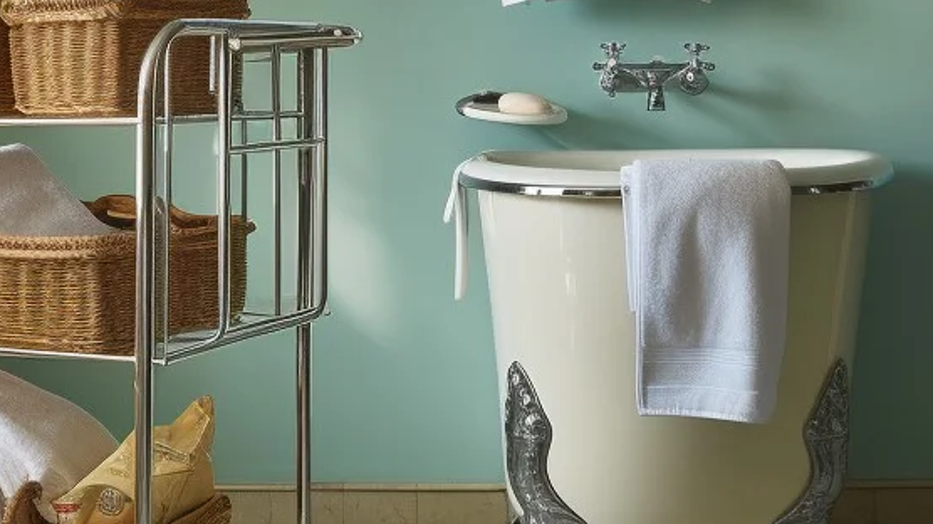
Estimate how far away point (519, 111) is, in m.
3.469
